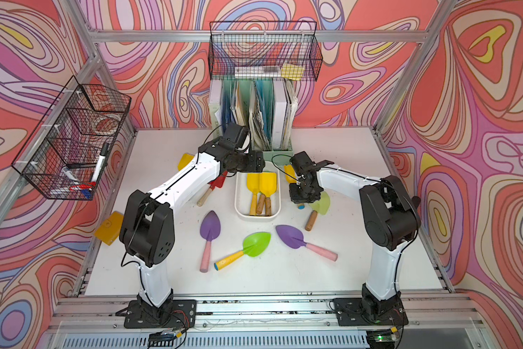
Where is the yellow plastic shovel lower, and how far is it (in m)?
(290, 176), 0.827 m
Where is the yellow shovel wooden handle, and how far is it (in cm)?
(268, 204), 95.8 cm
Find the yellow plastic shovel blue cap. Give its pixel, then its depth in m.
(186, 159), 1.091 m
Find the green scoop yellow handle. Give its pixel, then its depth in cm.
(255, 243), 88.1 cm
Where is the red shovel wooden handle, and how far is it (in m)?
(219, 182), 1.031 m
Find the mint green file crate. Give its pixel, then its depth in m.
(263, 105), 0.981 m
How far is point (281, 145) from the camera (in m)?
1.12
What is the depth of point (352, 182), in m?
0.60
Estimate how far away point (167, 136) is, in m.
1.26
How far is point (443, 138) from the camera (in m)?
0.87
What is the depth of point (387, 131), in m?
1.21
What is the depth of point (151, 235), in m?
0.48
